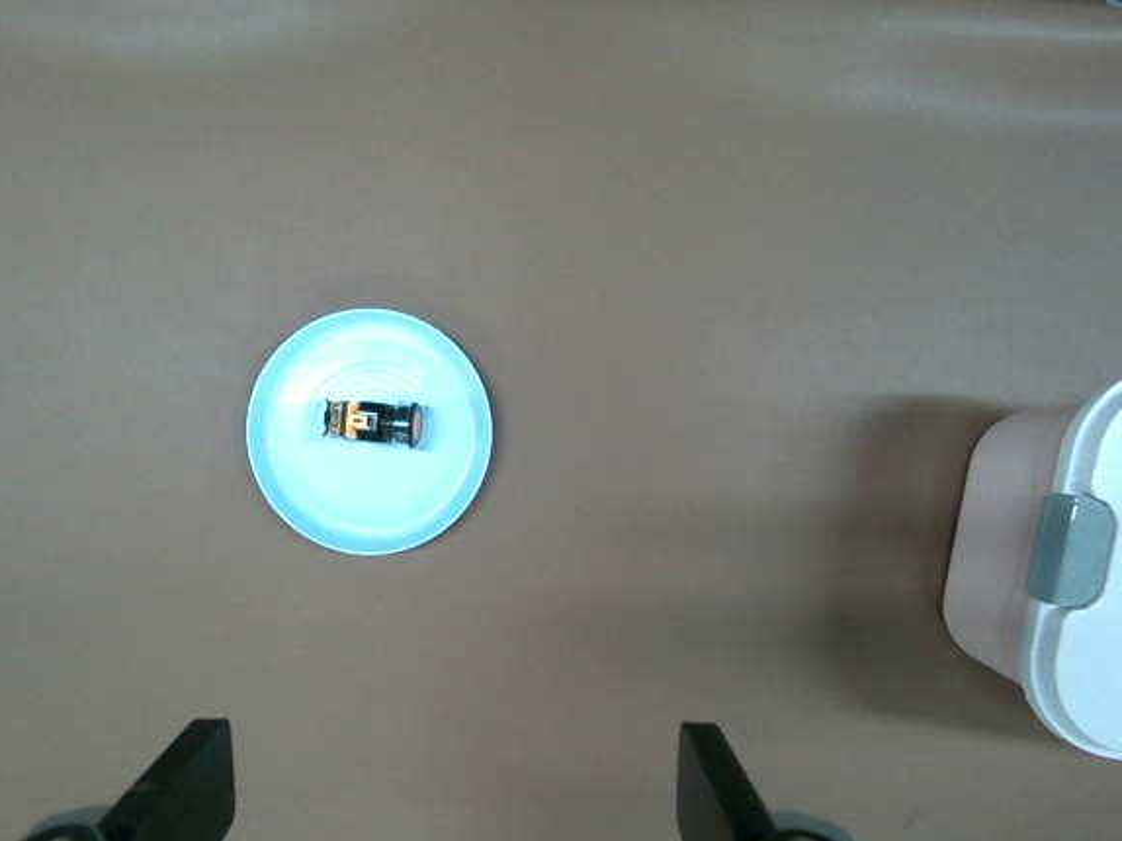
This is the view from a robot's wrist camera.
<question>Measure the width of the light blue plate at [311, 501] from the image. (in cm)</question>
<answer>roughly 18.7 cm</answer>
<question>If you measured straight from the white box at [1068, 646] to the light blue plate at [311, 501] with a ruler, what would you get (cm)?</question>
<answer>roughly 50.7 cm</answer>
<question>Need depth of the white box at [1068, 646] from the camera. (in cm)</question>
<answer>roughly 43.9 cm</answer>
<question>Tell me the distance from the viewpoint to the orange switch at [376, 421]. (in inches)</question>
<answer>roughly 21.8 in</answer>
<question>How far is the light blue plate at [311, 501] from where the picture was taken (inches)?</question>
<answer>roughly 23.1 in</answer>
